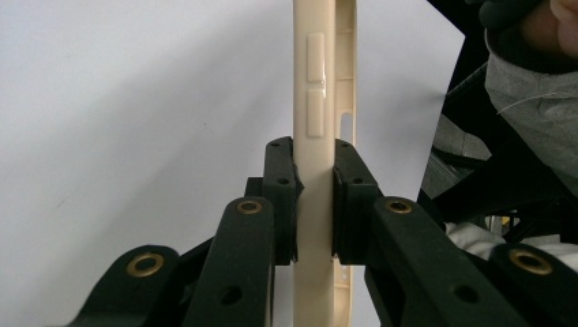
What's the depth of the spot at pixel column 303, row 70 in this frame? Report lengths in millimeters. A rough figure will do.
91 mm.
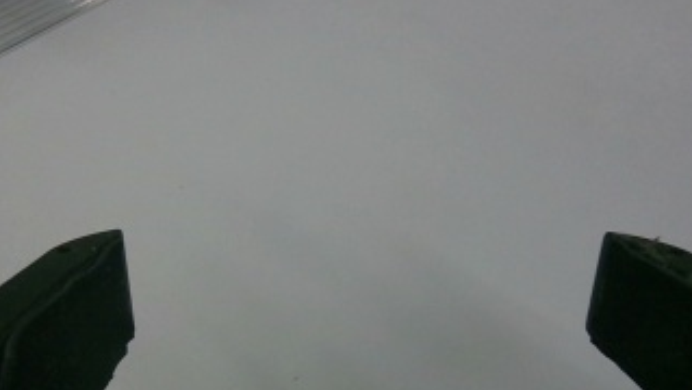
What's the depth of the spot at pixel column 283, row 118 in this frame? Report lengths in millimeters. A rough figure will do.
253 mm.
